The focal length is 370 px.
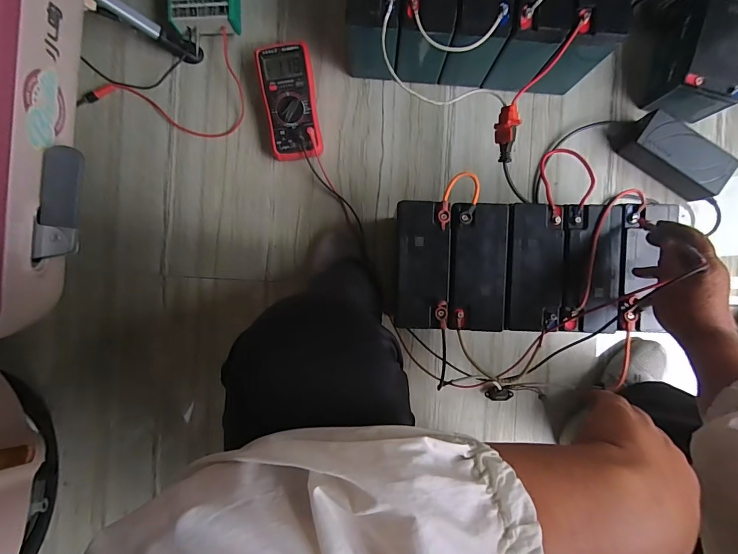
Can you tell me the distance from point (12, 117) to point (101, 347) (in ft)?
1.426

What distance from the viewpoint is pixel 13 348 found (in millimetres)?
656

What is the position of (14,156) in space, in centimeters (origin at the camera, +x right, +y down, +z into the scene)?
(-39.5, -13.4, 41.8)

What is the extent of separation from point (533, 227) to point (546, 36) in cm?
26.8

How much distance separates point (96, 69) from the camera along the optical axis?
0.699 m

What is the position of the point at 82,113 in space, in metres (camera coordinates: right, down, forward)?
(-0.534, -0.304, 0.699)

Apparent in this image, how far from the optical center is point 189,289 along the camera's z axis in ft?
2.277

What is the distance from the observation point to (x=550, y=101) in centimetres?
68.6

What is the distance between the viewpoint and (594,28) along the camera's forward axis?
1.677ft

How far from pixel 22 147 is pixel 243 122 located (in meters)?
0.340

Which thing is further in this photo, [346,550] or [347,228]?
[347,228]

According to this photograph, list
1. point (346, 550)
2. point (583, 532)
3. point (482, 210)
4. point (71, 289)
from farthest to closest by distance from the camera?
point (71, 289) → point (482, 210) → point (583, 532) → point (346, 550)

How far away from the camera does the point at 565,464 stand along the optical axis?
18.7 centimetres

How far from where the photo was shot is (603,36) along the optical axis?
51.2cm

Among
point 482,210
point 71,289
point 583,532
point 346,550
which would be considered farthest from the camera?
point 71,289

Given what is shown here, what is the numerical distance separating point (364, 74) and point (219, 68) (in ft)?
0.890

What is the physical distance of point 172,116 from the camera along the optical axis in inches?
27.29

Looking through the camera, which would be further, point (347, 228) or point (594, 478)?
point (347, 228)

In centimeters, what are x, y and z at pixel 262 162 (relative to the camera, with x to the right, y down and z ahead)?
(-19.6, -21.0, 69.0)

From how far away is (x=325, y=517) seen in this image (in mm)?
147

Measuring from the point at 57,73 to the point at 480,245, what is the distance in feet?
1.939

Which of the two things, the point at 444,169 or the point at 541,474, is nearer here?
the point at 541,474
